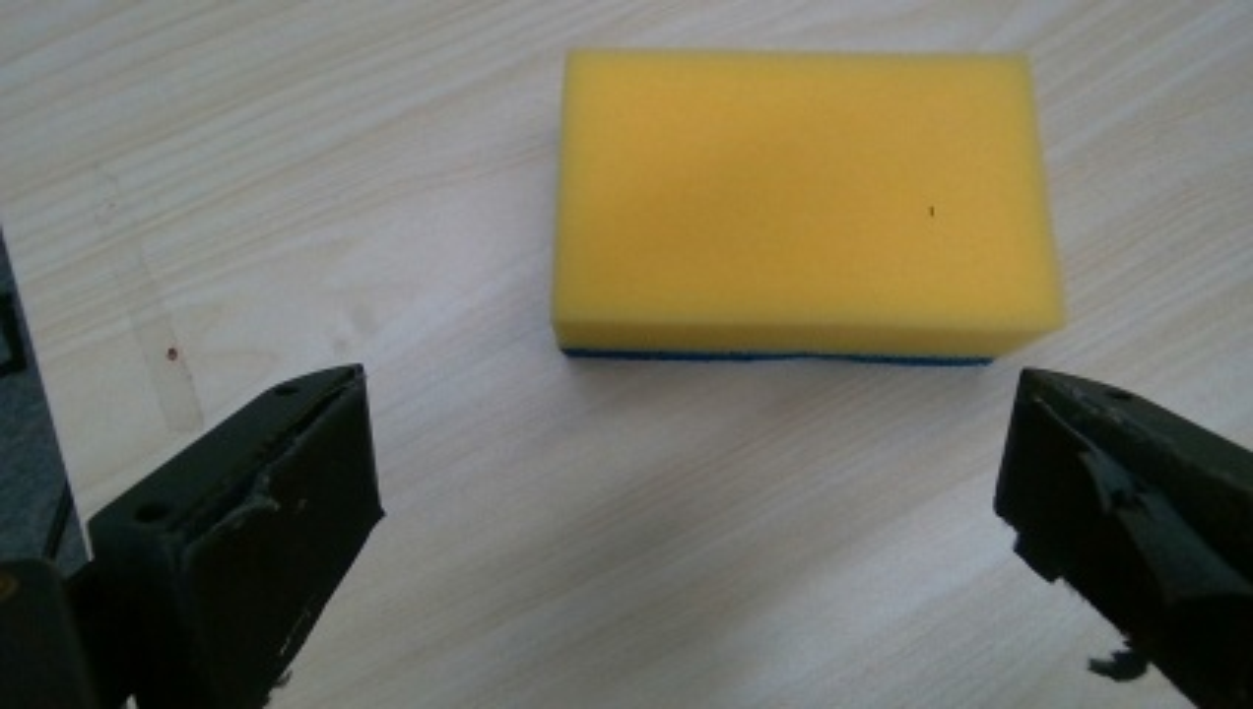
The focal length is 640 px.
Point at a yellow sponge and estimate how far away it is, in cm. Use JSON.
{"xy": [802, 205], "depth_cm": 14.1}
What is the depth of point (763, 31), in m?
0.19
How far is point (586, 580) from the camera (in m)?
0.15
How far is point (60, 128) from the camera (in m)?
0.19
